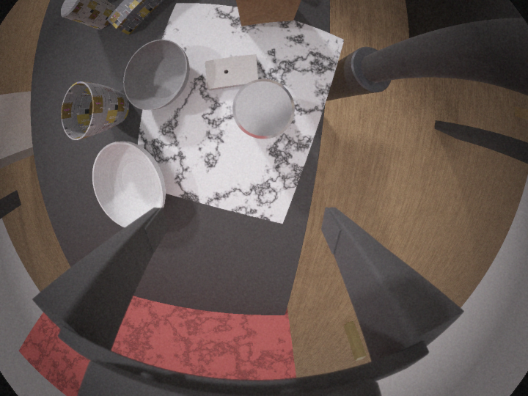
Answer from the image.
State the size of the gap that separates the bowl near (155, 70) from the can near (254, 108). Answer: 9 centimetres
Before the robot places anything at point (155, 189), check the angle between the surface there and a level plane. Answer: 23 deg
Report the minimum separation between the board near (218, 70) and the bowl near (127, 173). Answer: 15 centimetres
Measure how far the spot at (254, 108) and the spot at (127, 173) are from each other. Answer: 31 centimetres
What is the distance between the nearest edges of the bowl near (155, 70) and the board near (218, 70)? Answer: 3 centimetres
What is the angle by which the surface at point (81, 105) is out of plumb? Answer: 6 deg
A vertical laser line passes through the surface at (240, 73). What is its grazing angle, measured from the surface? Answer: 90 deg
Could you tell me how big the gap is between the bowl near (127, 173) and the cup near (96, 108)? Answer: 3 centimetres
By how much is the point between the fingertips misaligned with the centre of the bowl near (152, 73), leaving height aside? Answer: 22 centimetres
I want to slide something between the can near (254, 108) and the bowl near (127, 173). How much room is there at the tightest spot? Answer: 16 centimetres
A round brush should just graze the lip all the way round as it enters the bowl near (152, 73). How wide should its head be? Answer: 12 centimetres
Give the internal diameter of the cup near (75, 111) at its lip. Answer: 9 centimetres
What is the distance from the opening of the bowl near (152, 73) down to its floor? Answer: 4 centimetres
